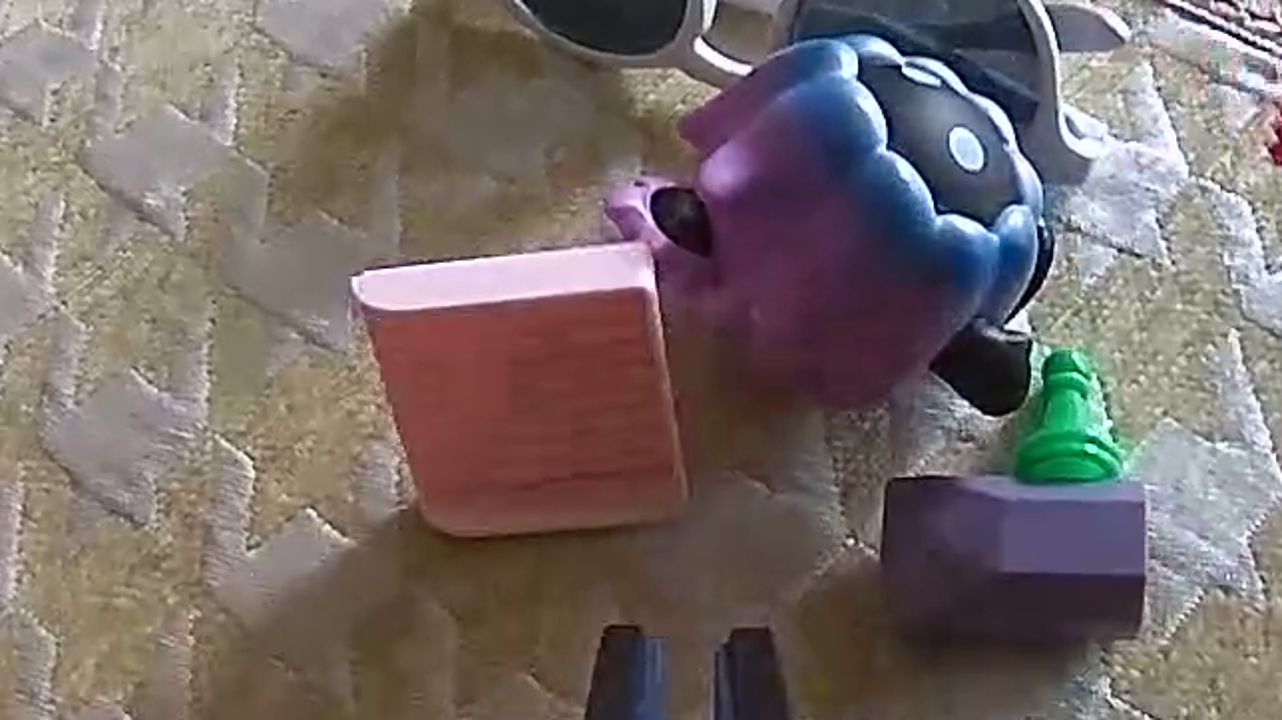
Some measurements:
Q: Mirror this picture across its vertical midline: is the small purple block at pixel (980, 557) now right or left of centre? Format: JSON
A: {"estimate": "left"}
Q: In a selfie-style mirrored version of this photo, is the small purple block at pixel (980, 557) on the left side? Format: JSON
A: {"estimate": "yes"}
